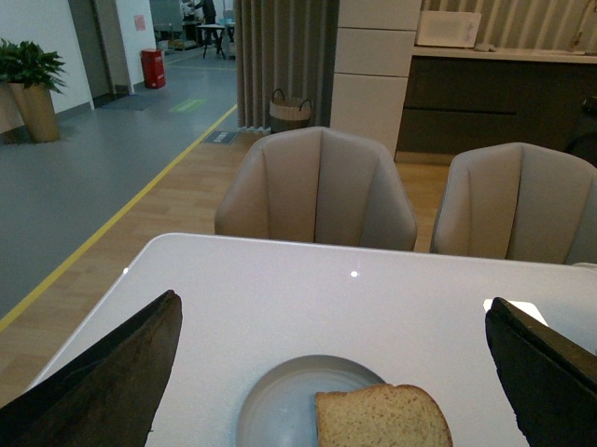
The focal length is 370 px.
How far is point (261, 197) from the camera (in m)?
0.92
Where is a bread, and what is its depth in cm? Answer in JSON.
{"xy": [382, 414], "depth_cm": 41.0}
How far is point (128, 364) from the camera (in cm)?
7.4
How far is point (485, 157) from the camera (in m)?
0.89
